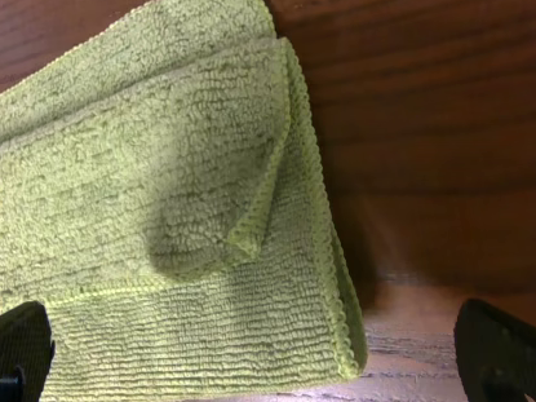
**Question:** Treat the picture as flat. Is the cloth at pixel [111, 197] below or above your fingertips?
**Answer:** above

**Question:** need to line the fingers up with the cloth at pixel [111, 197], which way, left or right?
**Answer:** left

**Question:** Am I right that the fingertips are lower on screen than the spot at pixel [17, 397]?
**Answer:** no

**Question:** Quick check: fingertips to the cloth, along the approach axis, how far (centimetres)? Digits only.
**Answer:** 4.4

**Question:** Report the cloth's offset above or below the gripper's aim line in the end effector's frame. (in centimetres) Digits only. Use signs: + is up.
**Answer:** 1.2

